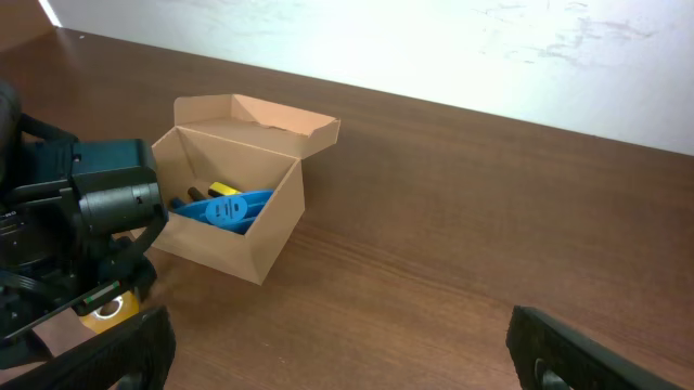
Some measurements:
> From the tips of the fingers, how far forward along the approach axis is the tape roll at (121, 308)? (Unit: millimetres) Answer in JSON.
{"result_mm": 223}
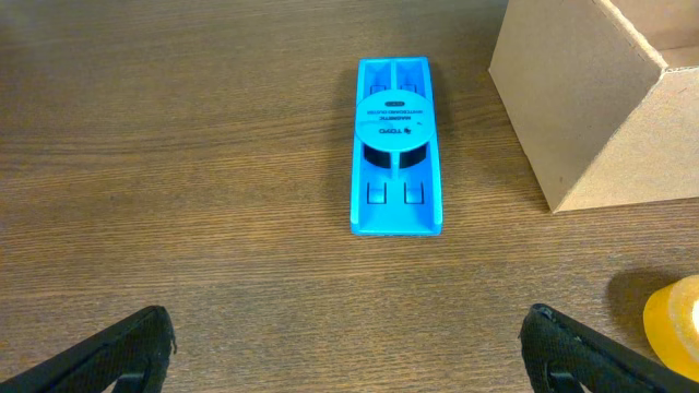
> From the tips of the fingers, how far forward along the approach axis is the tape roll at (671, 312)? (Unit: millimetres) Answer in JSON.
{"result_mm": 51}
